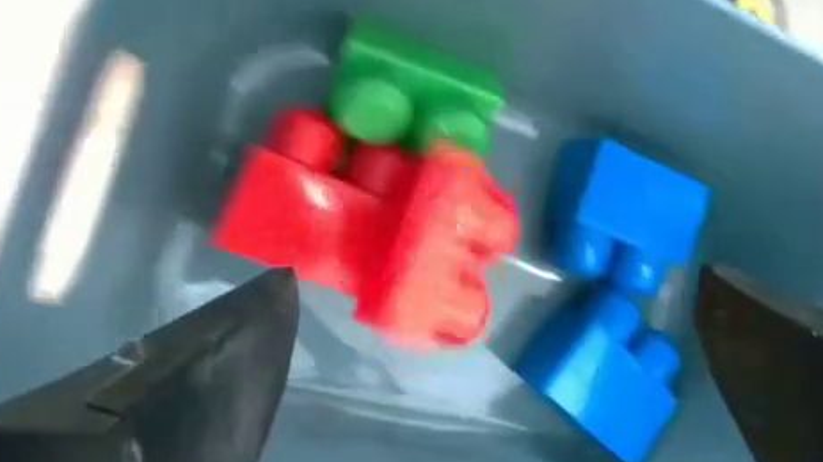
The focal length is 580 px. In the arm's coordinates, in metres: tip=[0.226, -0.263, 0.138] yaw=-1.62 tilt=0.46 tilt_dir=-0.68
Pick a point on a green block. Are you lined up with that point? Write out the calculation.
Green block: pixel (413, 82)
Going straight down, the gripper lands at: (423, 258)
Offset right in the picture ≈ 0.005 m
Offset up in the picture ≈ 0.062 m
Picture right, in the arm's axes = (cos(yaw), sin(yaw)) = (cos(-1.62), sin(-1.62)) = (-0.049, -0.999)
Picture up, in the arm's axes = (-sin(yaw), cos(yaw)) = (0.999, -0.049)
Move = offset right × picture right + offset up × picture up = 0.005 × (-0.049, -0.999) + 0.062 × (0.999, -0.049) = (0.062, -0.008) m
Goal = tip + move = (0.226, -0.263) + (0.062, -0.008) = (0.288, -0.271) m
Distance to move = √(0.062² + (-0.008)²) = 0.063 m
Lined up (within 0.02 m)? 0.063 ≥ 0.02, so no
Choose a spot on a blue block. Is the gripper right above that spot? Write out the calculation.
Blue block: pixel (614, 274)
Going straight down, the gripper lands at: (423, 258)
Offset right in the picture ≈ 0.102 m
Offset up in the picture ≈ -0.016 m
Picture right, in the arm's axes = (cos(yaw), sin(yaw)) = (cos(-1.62), sin(-1.62)) = (-0.049, -0.999)
Picture up, in the arm's axes = (-sin(yaw), cos(yaw)) = (0.999, -0.049)
Move = offset right × picture right + offset up × picture up = 0.102 × (-0.049, -0.999) + (-0.016) × (0.999, -0.049) = (-0.021, -0.101) m
Goal = tip + move = (0.226, -0.263) + (-0.021, -0.101) = (0.205, -0.364) m
Distance to move = √((-0.021)² + (-0.101)²) = 0.103 m
Lined up (within 0.02 m)? 0.103 ≥ 0.02, so no
